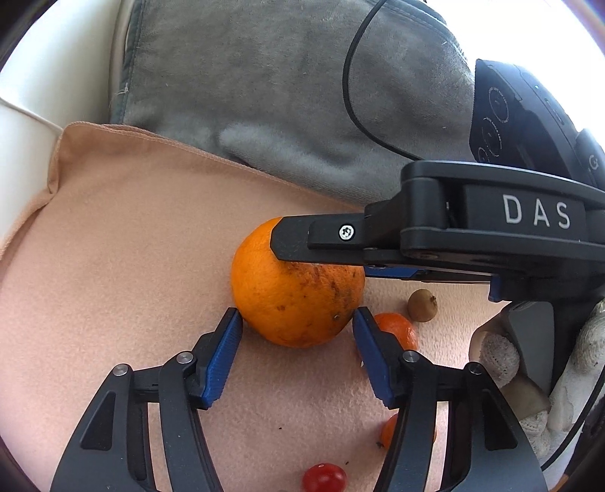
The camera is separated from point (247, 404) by 10 cm.
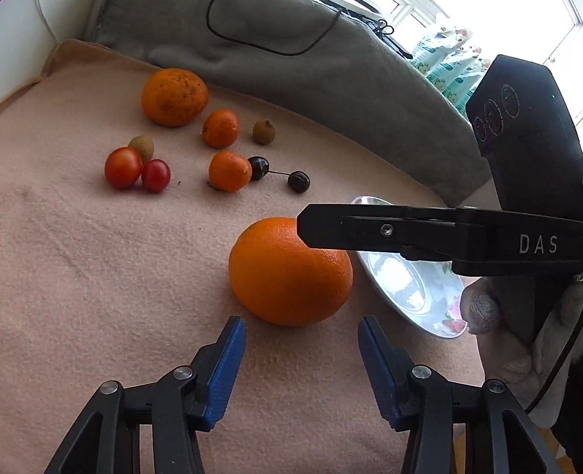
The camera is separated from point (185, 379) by 7 cm.
